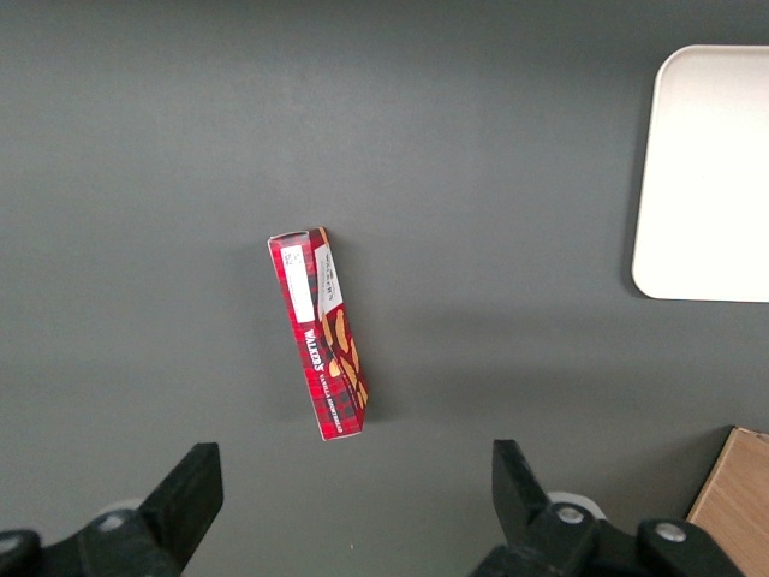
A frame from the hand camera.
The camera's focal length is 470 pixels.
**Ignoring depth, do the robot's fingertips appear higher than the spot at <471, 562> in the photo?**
Yes.

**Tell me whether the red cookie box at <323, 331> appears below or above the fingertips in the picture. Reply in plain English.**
The red cookie box at <323, 331> appears above the fingertips in the picture.

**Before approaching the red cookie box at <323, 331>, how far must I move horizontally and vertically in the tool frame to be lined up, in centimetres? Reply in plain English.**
The in-plane displacement from the gripper axis to the red cookie box at <323, 331> amounts to 5.1 centimetres to the left and 3.5 centimetres down.

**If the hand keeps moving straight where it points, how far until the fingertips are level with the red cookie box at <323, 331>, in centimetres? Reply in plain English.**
Counting only the direction the gripper points, the red cookie box at <323, 331> is ahead of the jaw tips by 30.6 centimetres.

